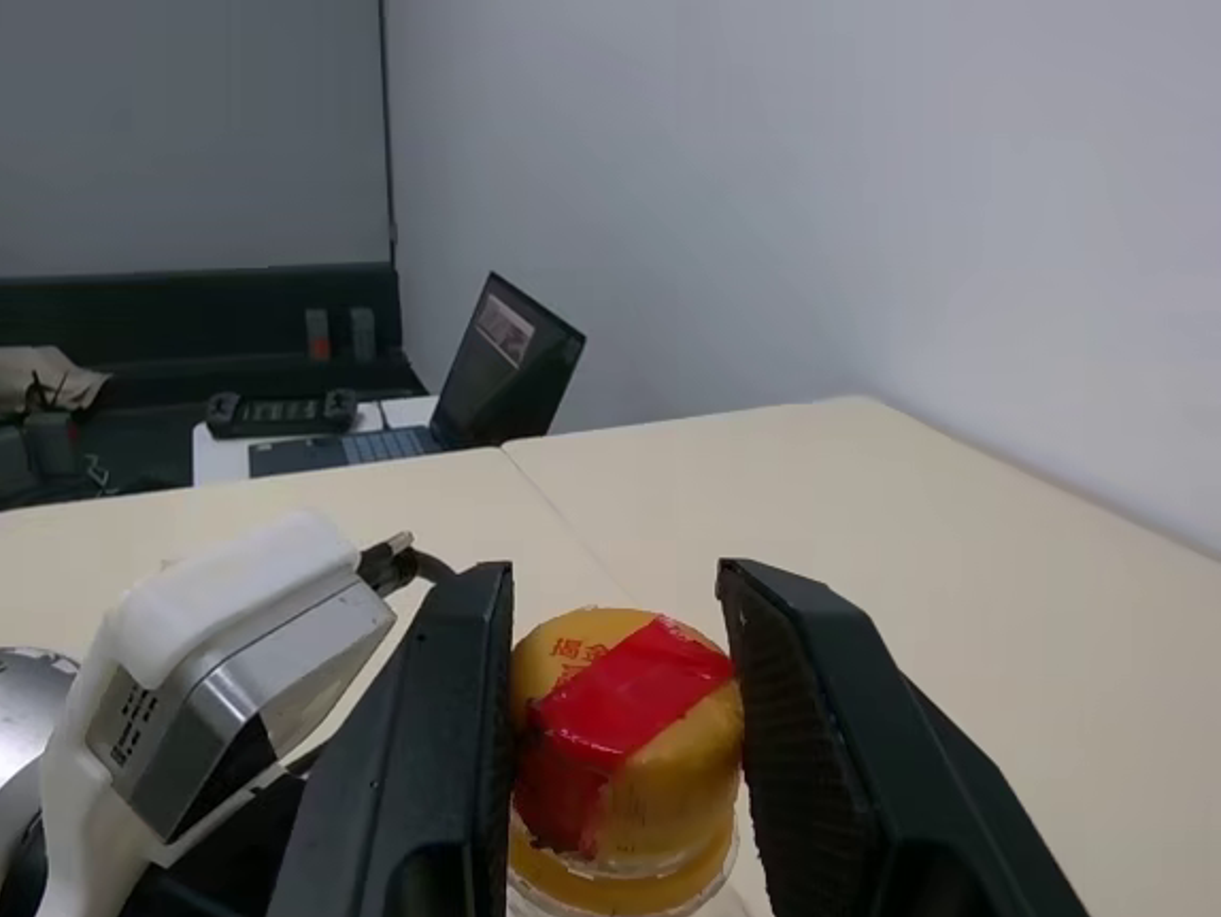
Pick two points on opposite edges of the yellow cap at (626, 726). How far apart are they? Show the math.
Physical size ≈ 3.3 cm
Edges: (626, 609), (626, 913)
Size in pixels = 913 - 609 = 304 px
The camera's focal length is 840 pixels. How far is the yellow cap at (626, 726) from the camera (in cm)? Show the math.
Distance = focal length · physical size / size in pixels = 840 · 3.3 / 304 = 9.1 cm
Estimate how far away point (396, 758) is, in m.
0.064
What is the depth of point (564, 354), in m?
0.832
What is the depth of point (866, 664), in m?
0.074
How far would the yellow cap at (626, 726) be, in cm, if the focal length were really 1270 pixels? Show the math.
Distance = focal length · physical size / size in pixels = 1270 · 3.3 / 304 = 13.8 cm
